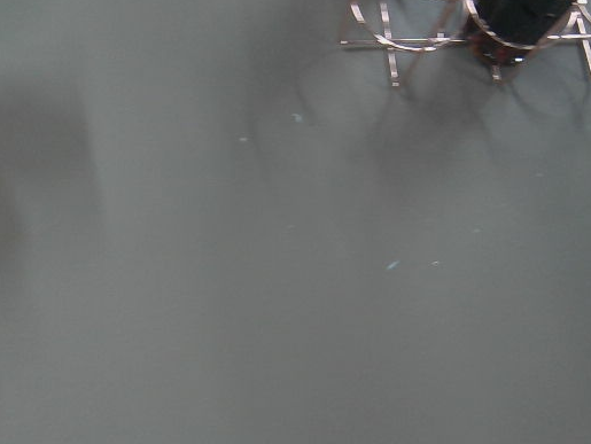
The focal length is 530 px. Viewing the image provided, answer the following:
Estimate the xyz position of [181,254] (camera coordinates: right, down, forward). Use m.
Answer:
(-0.081, 0.023, 0.384)

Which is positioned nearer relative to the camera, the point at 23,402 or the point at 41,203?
the point at 23,402

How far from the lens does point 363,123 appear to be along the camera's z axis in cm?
42.5

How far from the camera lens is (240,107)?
418 mm

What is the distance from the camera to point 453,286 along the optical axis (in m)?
0.398

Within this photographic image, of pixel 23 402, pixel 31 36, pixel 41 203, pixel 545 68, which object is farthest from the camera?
pixel 545 68

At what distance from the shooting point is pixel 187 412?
0.357 meters

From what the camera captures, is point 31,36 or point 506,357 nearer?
point 506,357

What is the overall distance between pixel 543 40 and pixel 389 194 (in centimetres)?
16.9

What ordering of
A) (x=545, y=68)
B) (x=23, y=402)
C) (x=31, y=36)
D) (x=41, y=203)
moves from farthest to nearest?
(x=545, y=68) → (x=31, y=36) → (x=41, y=203) → (x=23, y=402)

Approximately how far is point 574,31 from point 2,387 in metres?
0.530

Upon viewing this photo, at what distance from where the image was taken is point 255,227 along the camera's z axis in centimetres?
39.5

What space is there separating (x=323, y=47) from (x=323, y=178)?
11.3cm

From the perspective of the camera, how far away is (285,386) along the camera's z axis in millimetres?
368

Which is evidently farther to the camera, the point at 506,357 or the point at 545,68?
the point at 545,68

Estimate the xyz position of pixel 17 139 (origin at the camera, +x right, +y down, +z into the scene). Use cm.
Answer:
(-20.1, -6.0, 39.4)

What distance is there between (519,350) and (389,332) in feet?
0.326

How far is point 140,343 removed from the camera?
1.200ft

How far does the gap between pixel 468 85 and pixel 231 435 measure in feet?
1.082

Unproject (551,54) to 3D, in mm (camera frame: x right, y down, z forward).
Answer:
(222, -145, 460)

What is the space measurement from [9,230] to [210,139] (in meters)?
0.154

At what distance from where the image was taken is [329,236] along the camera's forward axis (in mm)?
398

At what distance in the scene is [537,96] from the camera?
44.7 centimetres
